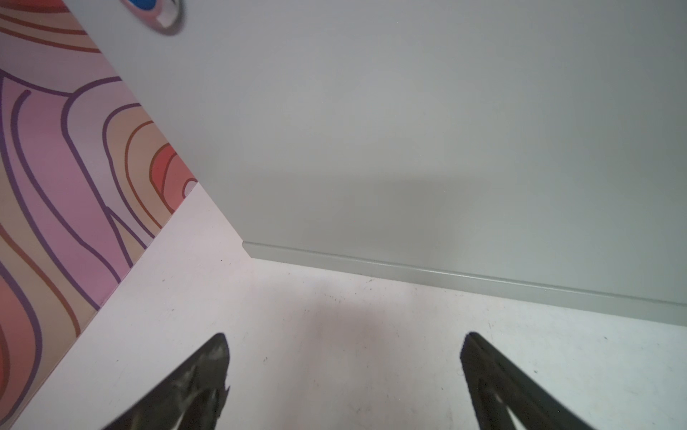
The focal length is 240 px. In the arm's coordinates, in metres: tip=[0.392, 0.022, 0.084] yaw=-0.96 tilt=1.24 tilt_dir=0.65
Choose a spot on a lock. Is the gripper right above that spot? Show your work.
Lock: pixel (156, 14)
Going straight down, the gripper lands at: (357, 390)
Gap right in the picture ≈ -0.057 m
Gap up in the picture ≈ 0.079 m
Picture right, in the arm's axes = (cos(yaw), sin(yaw)) = (cos(-0.96), sin(-0.96)) = (0.574, -0.819)
Picture up, in the arm's axes = (-sin(yaw), cos(yaw)) = (0.819, 0.574)
Move = gap right * picture right + gap up * picture up = -0.057 * (0.574, -0.819) + 0.079 * (0.819, 0.574) = (0.032, 0.092) m
Goal = tip + move = (0.392, 0.022) + (0.032, 0.092) = (0.424, 0.114) m
Length of the move = sqrt(0.032^2 + 0.092^2) = 0.097 m
Lined up (within 0.02 m)? 0.097 >= 0.02, so no
